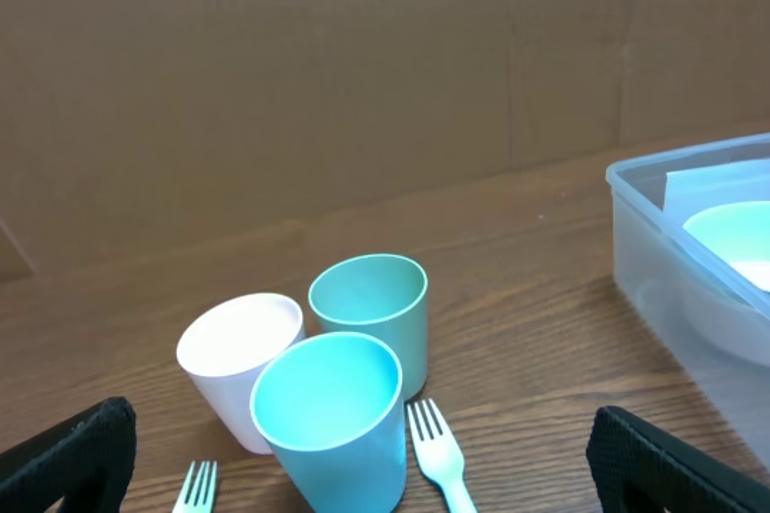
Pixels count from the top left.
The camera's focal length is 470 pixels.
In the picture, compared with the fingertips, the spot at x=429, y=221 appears higher.
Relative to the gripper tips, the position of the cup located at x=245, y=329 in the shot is higher.
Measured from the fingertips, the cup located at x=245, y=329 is 8.7 inches away.
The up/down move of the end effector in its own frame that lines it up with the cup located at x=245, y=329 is 4.1 inches down.
